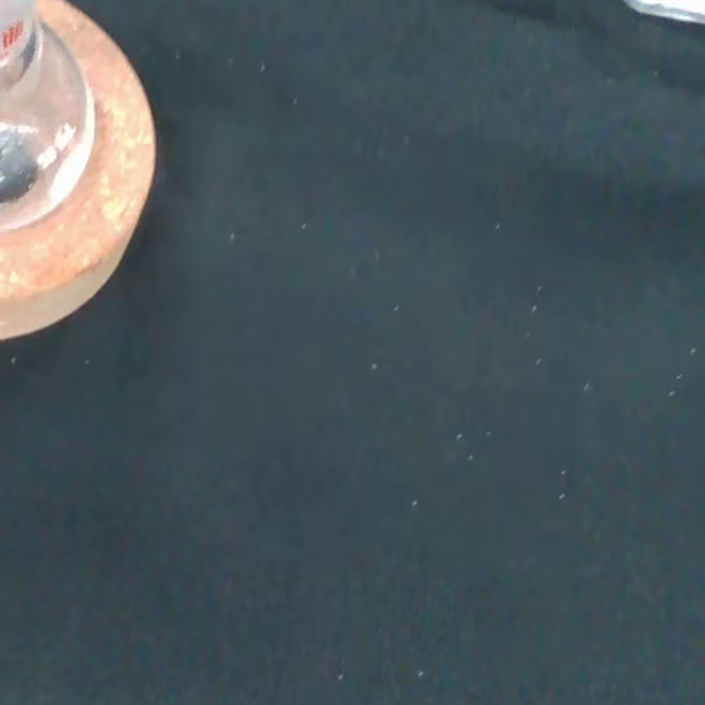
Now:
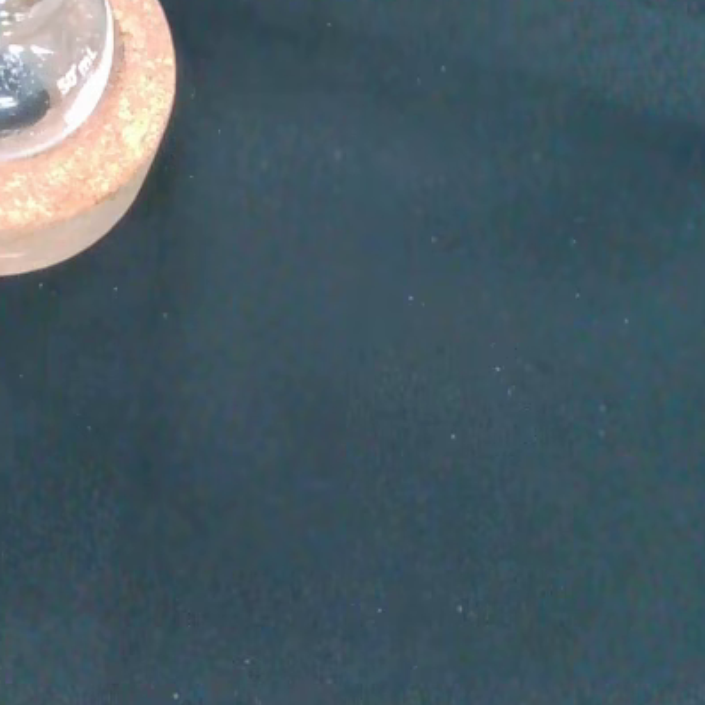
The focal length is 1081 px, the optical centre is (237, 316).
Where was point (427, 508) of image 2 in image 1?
[389, 574]
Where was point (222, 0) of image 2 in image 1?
[195, 77]
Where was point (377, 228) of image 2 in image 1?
[343, 297]
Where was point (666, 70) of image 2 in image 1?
[628, 138]
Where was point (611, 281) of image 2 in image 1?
[572, 347]
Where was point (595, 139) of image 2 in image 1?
[557, 207]
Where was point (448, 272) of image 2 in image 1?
[412, 340]
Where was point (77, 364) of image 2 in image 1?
[48, 435]
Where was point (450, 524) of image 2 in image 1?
[411, 589]
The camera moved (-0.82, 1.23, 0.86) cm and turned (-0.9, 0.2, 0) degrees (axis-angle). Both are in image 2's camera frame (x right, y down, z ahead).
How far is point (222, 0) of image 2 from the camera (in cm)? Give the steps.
Match in image 1: (195, 77)
Lens distortion: small
With the camera's turn undone = (195, 77) rotated by (0.9, -0.2, 0) degrees = (191, 59)
Shift in y = 59 - 0 = 59 px
Pixels from centre = 59 - 316 = -257 px
Depth = (focal length · move down - pixels from centre · move ahead) / shift = (1081 · 1.23 - (-257) · 0.86) / 59 = (1329.63 - (-221.02)) / 59 = 1550.65 / 59 = 26.3 cm
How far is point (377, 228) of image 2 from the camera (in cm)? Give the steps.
Match in image 1: (343, 297)
Lens distortion: small
With the camera's turn undone = (343, 297) rotated by (0.9, -0.2, 0) degrees = (339, 280)
Shift in y = 280 - 228 = 52 px
Pixels from centre = 280 - 316 = -36 px
Depth = (focal length · move down - pixels from centre · move ahead) / shift = (1081 · 1.23 - (-36) · 0.86) / 52 = (1329.63 - (-30.96)) / 52 = 1360.59 / 52 = 26.2 cm
